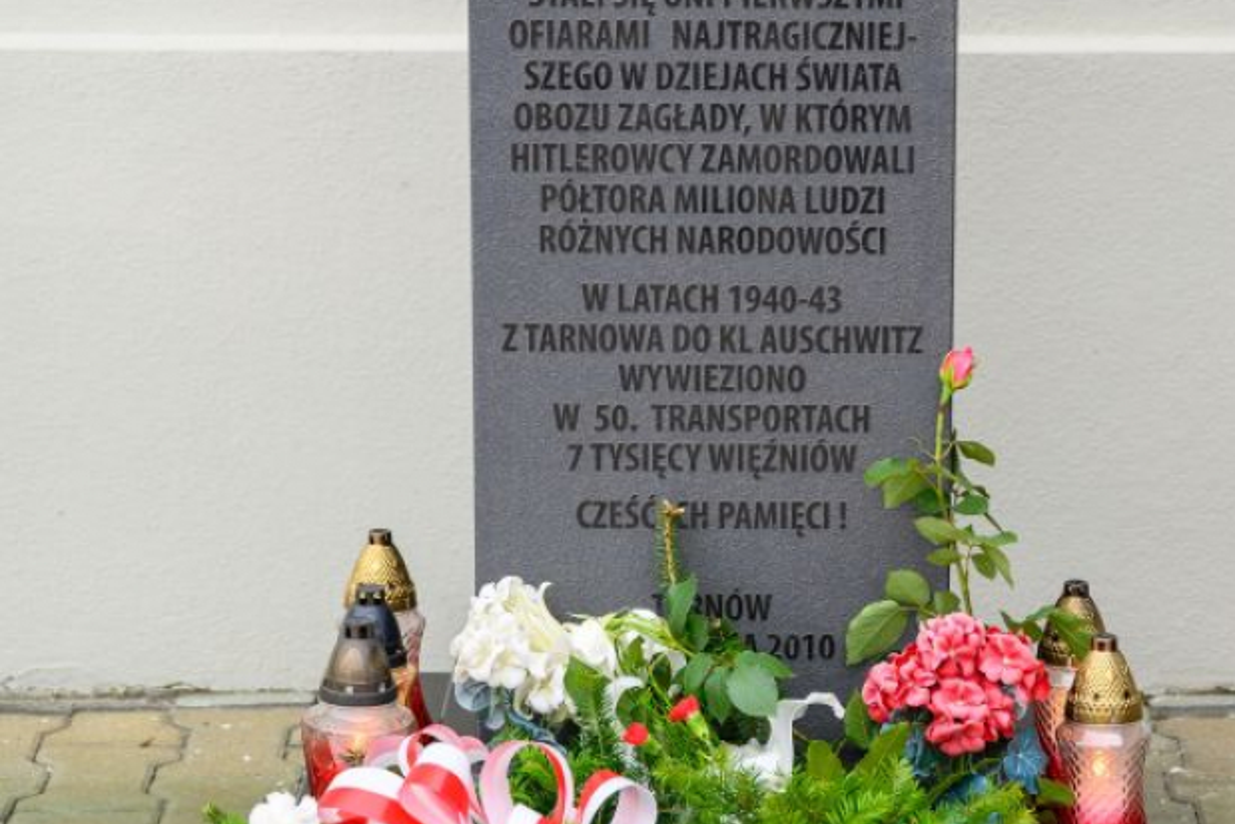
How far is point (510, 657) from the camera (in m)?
4.430
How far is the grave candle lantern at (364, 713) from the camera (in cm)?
425.4
